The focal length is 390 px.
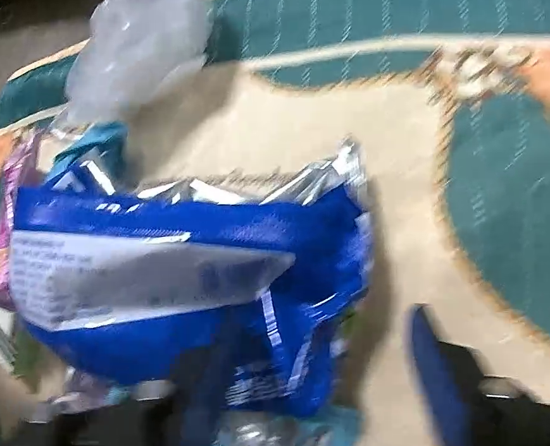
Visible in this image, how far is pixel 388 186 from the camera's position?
149mm

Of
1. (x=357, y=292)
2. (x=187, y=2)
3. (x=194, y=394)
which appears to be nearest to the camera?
(x=194, y=394)

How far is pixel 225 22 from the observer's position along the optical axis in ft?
0.66

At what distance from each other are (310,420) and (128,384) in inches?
2.73

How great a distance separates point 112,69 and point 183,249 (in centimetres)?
11.9

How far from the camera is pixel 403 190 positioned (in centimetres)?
14.6

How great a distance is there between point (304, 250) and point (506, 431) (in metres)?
0.08

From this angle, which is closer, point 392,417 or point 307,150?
point 392,417

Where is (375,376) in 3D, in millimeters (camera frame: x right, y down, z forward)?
(36, 58, 135)

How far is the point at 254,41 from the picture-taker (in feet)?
0.63

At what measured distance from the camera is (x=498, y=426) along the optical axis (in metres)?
0.06

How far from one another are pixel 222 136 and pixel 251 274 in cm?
9.0

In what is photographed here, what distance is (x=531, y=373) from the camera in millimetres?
111

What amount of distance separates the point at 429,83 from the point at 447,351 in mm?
115

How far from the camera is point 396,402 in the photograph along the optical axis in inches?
5.09

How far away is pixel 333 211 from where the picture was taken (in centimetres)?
12.1

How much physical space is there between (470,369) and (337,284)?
0.05 metres

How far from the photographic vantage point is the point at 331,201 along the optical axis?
12.4 centimetres

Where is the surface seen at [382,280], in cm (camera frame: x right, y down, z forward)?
(4.0, 2.2, 14.2)

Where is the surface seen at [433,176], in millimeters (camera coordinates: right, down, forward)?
(61, -18, 142)

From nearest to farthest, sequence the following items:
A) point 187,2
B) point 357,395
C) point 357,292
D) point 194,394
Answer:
point 194,394, point 357,292, point 357,395, point 187,2

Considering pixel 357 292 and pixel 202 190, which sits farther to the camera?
pixel 202 190
